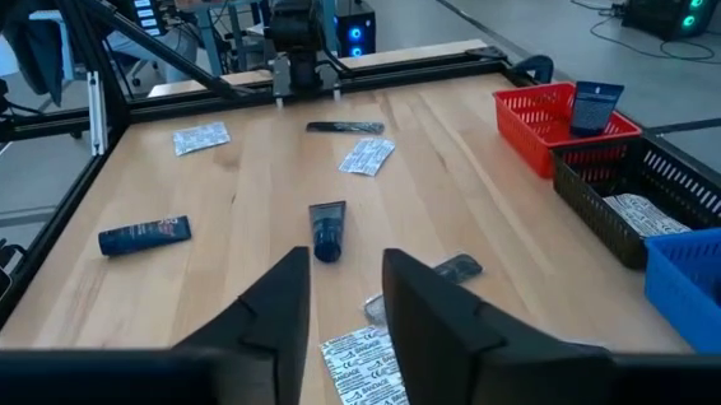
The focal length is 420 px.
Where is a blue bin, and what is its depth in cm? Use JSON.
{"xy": [683, 282], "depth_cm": 31.2}
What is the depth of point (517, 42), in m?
3.021
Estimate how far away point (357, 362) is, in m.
0.347
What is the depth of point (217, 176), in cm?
60.5
